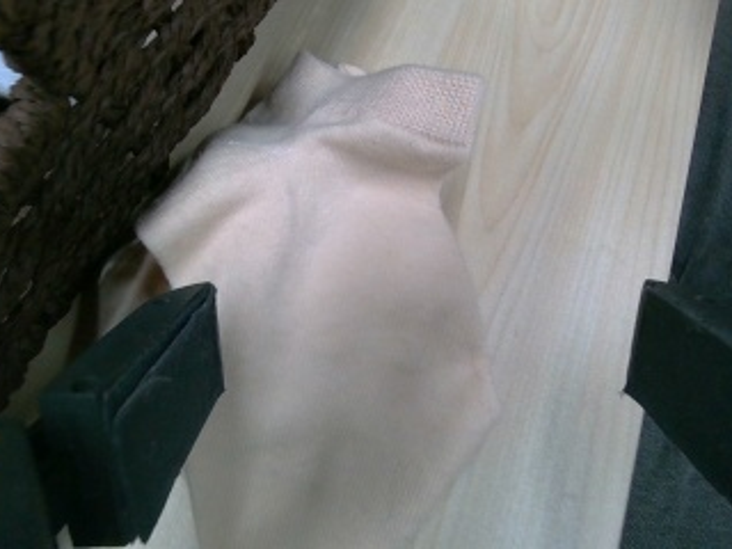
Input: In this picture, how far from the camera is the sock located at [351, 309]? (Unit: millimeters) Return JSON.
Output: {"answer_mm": 152}
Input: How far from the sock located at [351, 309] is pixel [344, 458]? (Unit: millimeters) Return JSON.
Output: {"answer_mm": 43}
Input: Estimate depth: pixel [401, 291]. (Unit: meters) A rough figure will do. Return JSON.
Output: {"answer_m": 0.16}
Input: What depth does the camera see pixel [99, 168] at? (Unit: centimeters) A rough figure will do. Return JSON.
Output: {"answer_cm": 12}
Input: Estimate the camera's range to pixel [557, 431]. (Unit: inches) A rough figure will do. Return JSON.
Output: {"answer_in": 6}
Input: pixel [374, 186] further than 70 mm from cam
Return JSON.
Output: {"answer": true}
